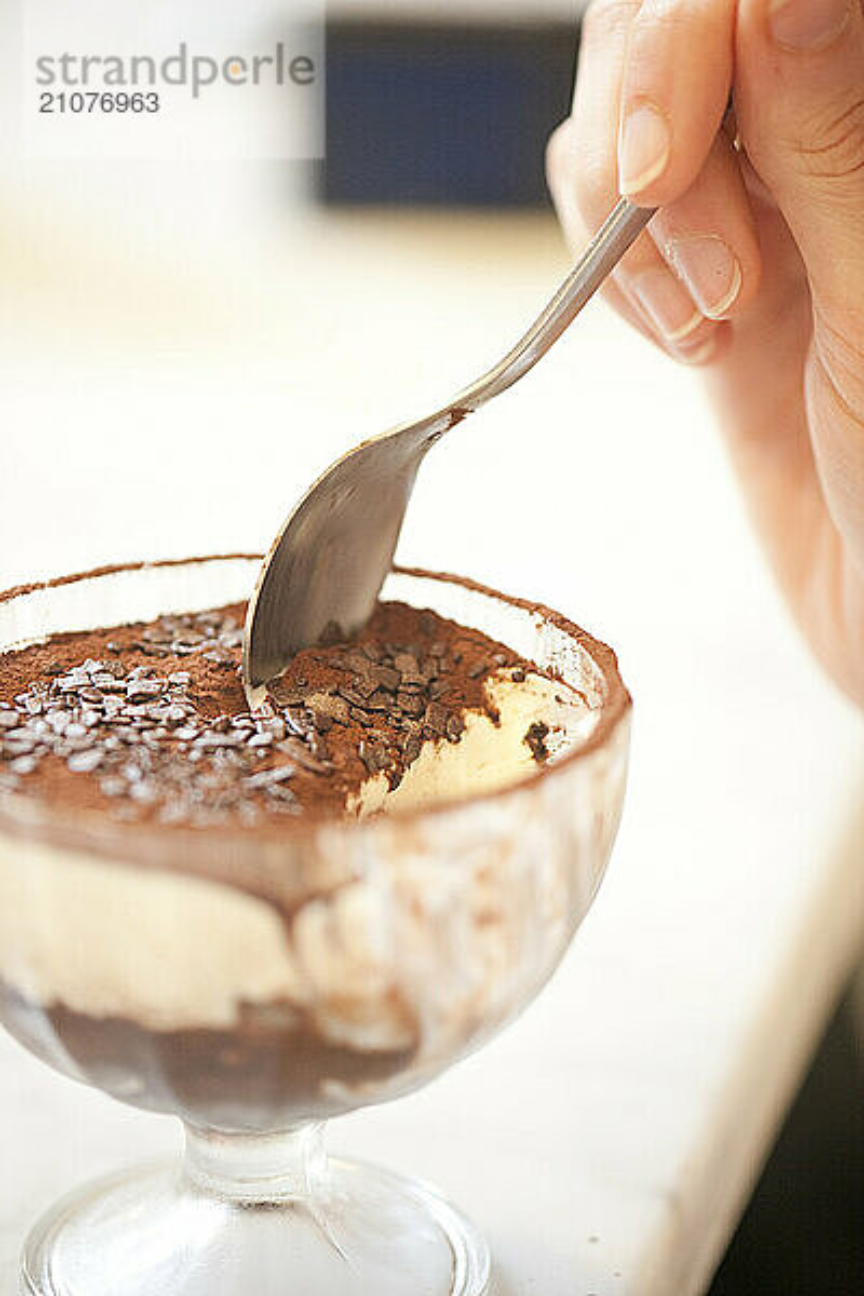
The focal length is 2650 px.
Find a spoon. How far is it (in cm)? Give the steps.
Location: (381, 489)
Edge pixels: (243, 675), (636, 208)
Apparent size = √((636 - 243)² + (675 - 208)²) = 610 px
Physical size ≈ 9.3 cm
Depth = focal length · physical size / apparent size = 2650 · 9.3 / 610 = 40.4 cm
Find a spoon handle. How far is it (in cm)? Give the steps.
Location: (562, 303)
Edge pixels: (467, 411), (644, 208)
Apparent size = √((644 - 467)² + (411 - 208)²) = 269 px
Physical size ≈ 4.1 cm
Depth = focal length · physical size / apparent size = 2650 · 4.1 / 269 = 40.4 cm
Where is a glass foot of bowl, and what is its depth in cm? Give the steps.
Location: (255, 1234)
Edge pixels: (31, 1234), (476, 1234)
Apparent size = 476 - 31 = 445 px
Physical size ≈ 6.4 cm
Depth = focal length · physical size / apparent size = 2650 · 6.4 / 445 = 38.1 cm
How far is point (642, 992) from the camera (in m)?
0.447
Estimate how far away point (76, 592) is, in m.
0.395
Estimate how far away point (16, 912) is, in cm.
33.1
